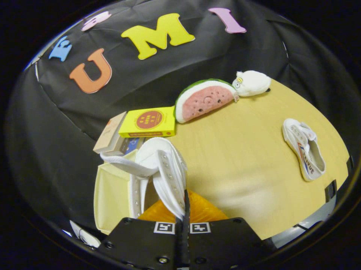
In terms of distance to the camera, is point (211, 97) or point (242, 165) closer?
point (242, 165)

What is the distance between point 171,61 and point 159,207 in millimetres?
751

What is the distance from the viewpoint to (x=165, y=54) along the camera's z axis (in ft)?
1.78

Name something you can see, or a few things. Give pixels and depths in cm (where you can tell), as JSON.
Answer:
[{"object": "watermelon-slice plush toy", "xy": [203, 99], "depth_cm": 46.6}, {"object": "cream fabric storage box", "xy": [110, 195], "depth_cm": 29.9}, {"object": "white canvas shoe", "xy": [162, 171]}, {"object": "wooden table", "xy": [243, 161], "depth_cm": 32.7}, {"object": "yellow book", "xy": [147, 122], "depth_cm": 54.4}, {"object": "small white plush toy", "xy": [252, 83], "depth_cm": 41.6}]

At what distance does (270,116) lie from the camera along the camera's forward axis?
1.226 ft

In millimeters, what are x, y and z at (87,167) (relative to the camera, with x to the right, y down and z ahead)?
(-748, 287, 718)

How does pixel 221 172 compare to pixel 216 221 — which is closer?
pixel 216 221

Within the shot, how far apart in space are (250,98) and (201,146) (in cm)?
35.1

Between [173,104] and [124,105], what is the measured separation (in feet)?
1.12

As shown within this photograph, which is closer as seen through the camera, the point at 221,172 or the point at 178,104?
the point at 221,172

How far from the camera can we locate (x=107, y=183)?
322 mm

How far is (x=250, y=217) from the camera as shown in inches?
7.96

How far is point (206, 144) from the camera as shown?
43.4cm

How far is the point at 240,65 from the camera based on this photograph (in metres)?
0.61

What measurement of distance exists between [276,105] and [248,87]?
0.15 m

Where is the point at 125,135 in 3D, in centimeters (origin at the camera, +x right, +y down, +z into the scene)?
(-26.2, 0.4, 53.8)

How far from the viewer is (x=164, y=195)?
0.10 m

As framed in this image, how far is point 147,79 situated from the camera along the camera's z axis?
0.65 m
